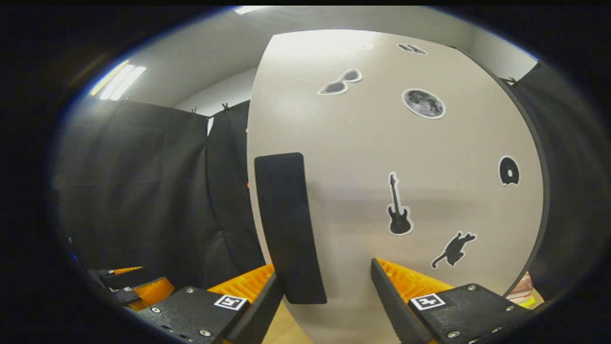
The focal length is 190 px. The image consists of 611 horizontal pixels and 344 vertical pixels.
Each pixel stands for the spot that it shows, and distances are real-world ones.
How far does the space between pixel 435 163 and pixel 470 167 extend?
0.136ft

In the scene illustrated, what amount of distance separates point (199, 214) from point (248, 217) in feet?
1.301

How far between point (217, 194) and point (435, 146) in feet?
4.107

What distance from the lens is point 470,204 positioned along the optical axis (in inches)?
4.73

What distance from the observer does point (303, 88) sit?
17.0cm

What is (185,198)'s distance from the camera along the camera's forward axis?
1.160 m

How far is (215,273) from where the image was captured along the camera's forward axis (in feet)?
3.492

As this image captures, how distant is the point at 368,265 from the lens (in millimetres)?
135

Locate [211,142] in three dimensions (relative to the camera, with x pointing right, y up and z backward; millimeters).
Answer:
(-696, 255, -1238)

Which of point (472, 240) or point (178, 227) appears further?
point (178, 227)

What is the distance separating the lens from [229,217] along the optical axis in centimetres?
110.7

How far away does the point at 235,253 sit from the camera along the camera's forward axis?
1062mm

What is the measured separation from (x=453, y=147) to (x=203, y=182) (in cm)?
135.1

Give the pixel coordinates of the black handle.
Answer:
[289,228]

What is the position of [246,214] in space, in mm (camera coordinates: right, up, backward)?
(-370, -290, -1094)

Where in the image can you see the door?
[411, 150]

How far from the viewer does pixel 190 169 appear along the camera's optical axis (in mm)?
1190

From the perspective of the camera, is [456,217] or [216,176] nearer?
[456,217]
